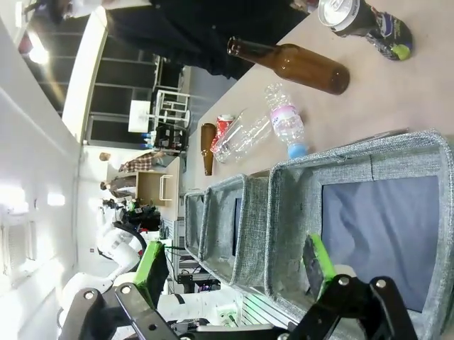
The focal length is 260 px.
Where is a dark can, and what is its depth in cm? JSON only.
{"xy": [347, 17], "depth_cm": 20.1}
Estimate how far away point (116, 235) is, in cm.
102.4
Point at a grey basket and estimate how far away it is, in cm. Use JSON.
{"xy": [242, 269], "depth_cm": 44.7}
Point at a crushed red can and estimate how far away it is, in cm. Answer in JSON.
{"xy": [224, 120], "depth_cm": 80.2}
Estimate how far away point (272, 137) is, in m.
0.577
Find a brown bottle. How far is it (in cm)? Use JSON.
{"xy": [294, 63], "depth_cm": 32.5}
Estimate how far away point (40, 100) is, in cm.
279.2
